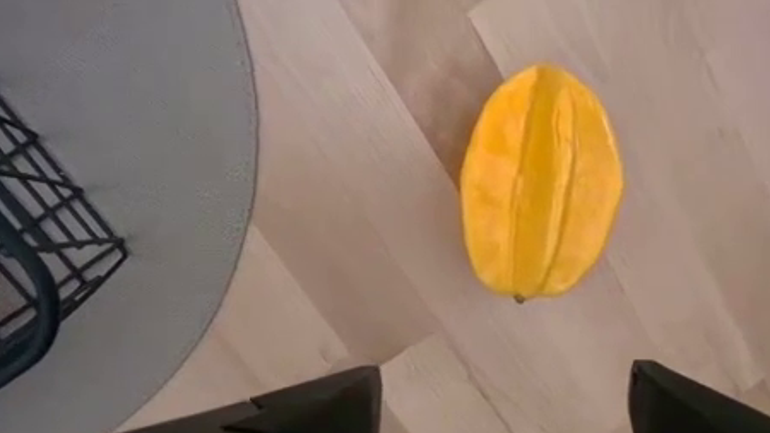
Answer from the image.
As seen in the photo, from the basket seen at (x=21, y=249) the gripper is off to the right.
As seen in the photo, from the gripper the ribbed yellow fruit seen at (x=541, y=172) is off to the right.
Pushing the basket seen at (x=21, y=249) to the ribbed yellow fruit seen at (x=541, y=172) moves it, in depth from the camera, farther
